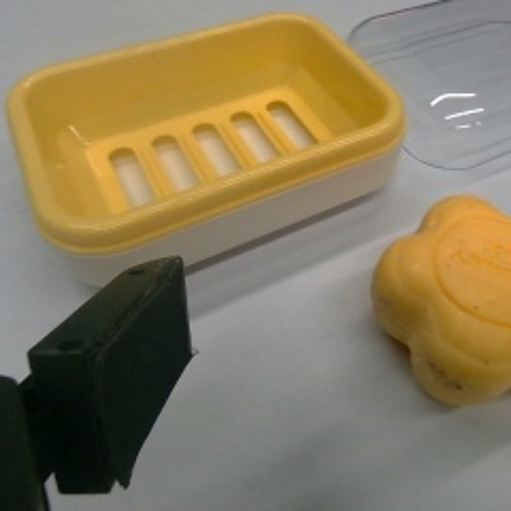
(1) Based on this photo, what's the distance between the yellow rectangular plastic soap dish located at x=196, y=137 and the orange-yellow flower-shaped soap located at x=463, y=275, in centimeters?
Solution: Close to 13.0 centimeters.
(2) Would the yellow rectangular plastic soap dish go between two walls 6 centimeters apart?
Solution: No
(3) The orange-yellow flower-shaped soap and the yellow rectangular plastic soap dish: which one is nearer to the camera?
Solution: The nearer one is the orange-yellow flower-shaped soap.
